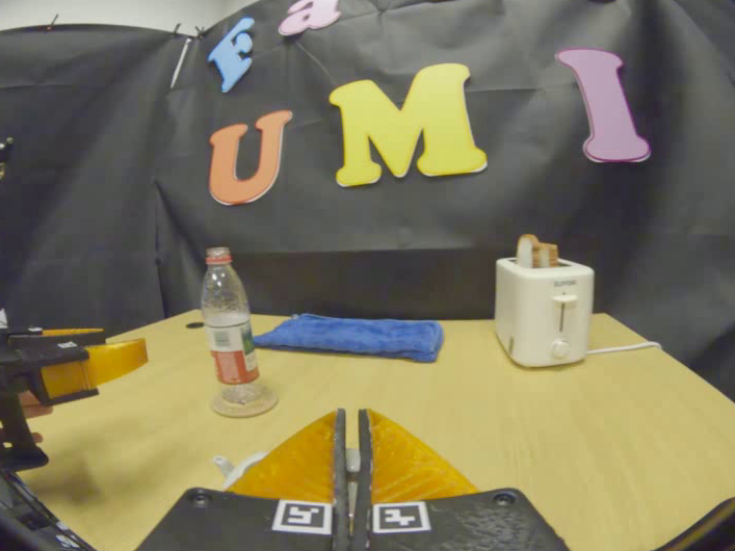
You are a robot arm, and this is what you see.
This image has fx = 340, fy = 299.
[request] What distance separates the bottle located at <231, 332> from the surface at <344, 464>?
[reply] Around 12.4 in.
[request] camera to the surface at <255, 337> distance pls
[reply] Around 24.8 in.
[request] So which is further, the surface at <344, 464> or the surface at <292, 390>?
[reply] The surface at <292, 390>.
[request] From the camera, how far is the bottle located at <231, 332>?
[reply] Around 14.6 in.
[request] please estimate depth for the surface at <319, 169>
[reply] Around 31.7 in.
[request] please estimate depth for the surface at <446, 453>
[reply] Around 11.0 in.
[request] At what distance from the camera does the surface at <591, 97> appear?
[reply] Around 18.5 in.
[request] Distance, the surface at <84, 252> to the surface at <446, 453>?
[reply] Around 46.6 in.
